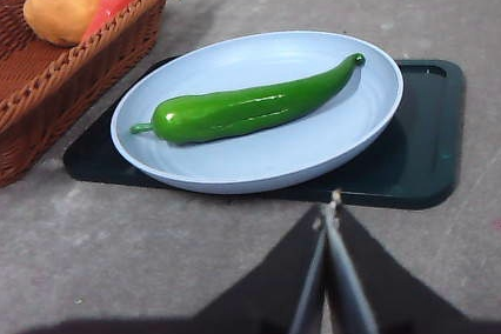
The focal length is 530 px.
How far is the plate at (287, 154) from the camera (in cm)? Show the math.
Actual span ≈ 18.7 cm
Edge pixels: (113, 142), (403, 84)
Span in the image = √((403 − 113)² + (142 − 84)²) = 296 px
Depth = focal length × actual span / span in the image = 530 × 18.7 / 296 = 33.5 cm
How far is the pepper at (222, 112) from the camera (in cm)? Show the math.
Actual span ≈ 14.4 cm
Edge pixels: (145, 131), (347, 82)
Span in the image = √((347 − 145)² + (131 − 82)²) = 208 px
Depth = focal length × actual span / span in the image = 530 × 14.4 / 208 = 36.7 cm
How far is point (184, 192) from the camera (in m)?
0.34
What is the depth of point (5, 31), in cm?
51.2
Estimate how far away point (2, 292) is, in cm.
28.4
